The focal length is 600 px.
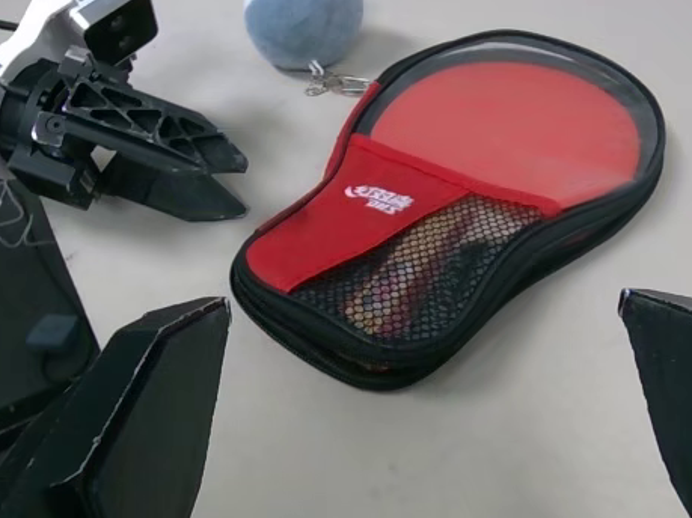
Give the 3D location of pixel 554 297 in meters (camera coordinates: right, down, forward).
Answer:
(0.099, 0.018, 0.279)

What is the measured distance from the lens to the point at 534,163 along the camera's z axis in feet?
1.072

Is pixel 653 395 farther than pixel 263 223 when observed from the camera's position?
No

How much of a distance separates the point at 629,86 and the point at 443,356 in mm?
233

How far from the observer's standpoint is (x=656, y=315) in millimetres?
89

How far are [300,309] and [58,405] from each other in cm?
19.3

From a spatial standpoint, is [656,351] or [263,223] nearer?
[656,351]

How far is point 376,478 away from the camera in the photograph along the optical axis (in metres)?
0.229

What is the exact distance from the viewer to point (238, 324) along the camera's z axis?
0.280m

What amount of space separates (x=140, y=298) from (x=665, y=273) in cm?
25.7

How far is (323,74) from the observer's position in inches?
15.81

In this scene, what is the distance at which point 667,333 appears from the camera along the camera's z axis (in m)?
0.087

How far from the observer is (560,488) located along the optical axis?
0.729ft

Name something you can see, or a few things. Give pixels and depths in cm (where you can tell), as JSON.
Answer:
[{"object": "table tennis paddle", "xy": [514, 119], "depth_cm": 35.3}, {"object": "mesh pocket", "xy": [401, 277]}]

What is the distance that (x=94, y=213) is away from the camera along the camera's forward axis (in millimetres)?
331

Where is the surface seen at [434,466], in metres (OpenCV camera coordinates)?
(0.035, 0.081, 0.231)

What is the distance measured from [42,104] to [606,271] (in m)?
0.281

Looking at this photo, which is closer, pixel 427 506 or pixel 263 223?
pixel 427 506
